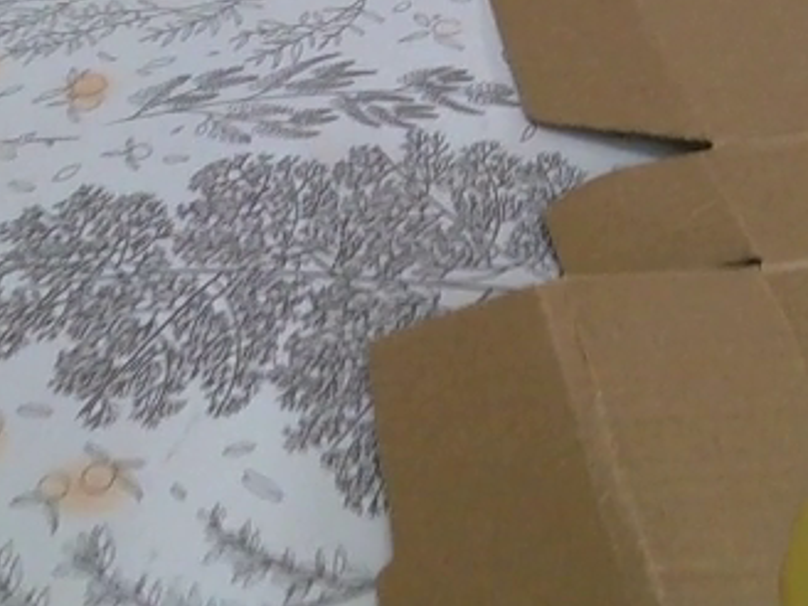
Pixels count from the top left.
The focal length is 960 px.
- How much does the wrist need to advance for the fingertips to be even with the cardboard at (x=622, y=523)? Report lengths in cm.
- Along the gripper's pointing direction, the cardboard at (x=622, y=523) lies ahead of the fingertips by 4.6 cm.
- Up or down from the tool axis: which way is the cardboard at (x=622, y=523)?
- To aim directly at the cardboard at (x=622, y=523), the end effector must shift, in its own frame, down.
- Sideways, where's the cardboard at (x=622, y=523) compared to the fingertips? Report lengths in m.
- Centering the tool tip on the cardboard at (x=622, y=523) calls for a sideways translation of 0.052 m right.
